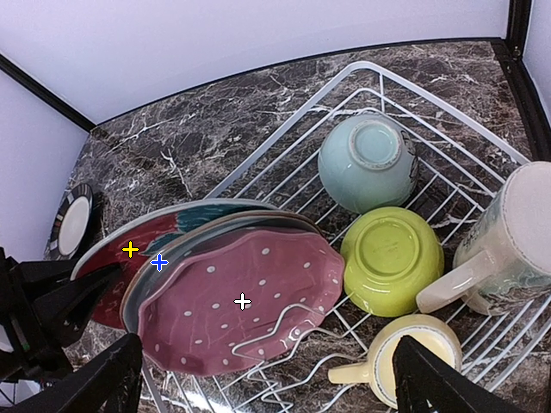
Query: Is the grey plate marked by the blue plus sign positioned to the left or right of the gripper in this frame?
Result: left
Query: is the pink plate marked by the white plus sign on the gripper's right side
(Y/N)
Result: N
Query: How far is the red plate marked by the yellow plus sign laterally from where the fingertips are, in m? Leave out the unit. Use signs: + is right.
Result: -0.098
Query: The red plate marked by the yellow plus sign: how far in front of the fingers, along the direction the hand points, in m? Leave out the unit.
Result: 0.099
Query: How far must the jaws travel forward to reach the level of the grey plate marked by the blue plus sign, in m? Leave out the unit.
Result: 0.090
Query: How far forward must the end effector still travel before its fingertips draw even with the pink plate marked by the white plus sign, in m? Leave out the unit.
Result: 0.119
